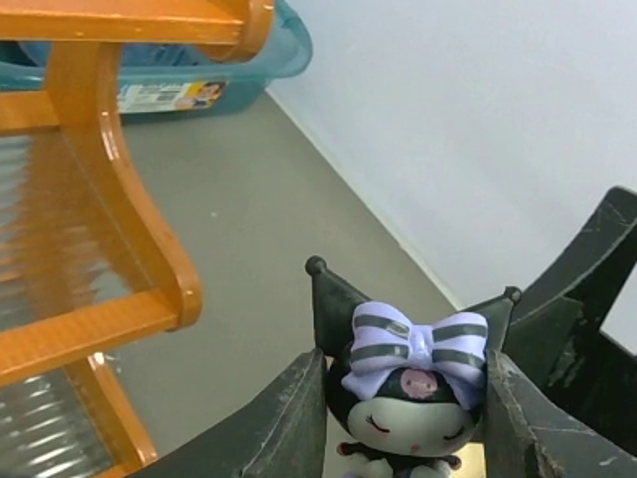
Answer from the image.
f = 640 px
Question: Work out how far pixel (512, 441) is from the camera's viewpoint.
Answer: The camera is 91 millimeters from pixel (512, 441).

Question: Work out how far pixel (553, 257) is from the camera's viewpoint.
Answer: The camera is 632 millimeters from pixel (553, 257).

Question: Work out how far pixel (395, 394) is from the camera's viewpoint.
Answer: The camera is 126 millimeters from pixel (395, 394).

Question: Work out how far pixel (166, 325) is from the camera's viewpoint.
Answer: The camera is 307 millimeters from pixel (166, 325).

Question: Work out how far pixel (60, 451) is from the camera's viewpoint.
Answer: The camera is 400 millimeters from pixel (60, 451).

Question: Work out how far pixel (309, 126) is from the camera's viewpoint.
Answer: The camera is 724 millimeters from pixel (309, 126).

